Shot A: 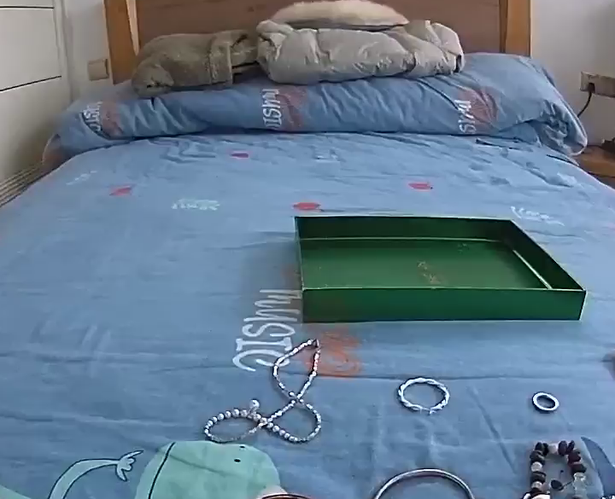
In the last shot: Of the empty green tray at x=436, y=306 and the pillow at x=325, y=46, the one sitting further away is the pillow.
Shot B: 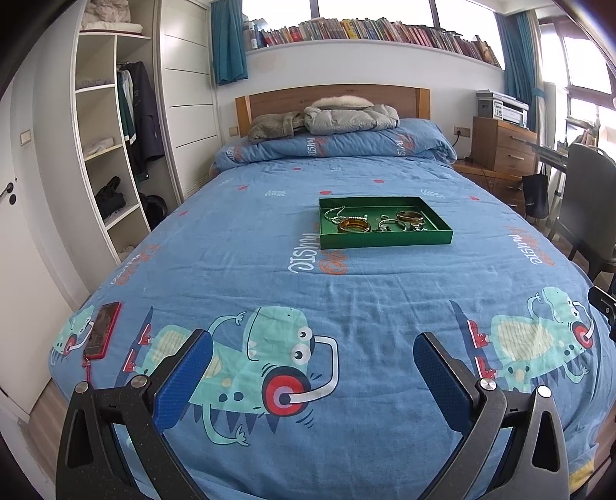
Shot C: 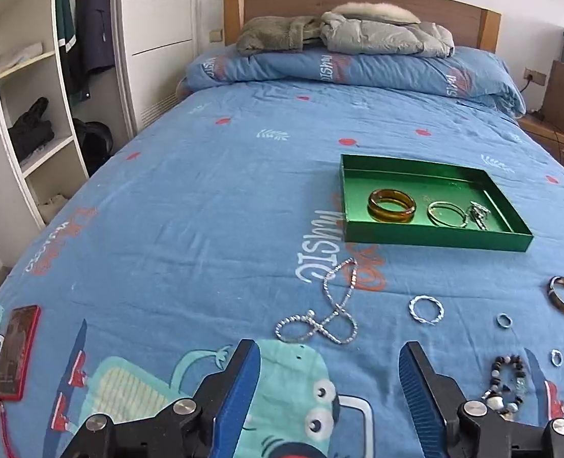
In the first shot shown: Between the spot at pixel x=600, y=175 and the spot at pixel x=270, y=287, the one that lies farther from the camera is the spot at pixel x=600, y=175.
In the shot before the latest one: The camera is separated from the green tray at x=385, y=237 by 0.47m.
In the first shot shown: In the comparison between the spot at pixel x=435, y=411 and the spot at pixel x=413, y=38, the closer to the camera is the spot at pixel x=435, y=411.
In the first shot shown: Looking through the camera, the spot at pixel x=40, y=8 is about 1.66m away.
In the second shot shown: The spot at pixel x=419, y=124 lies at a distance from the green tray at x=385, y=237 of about 1.35m.
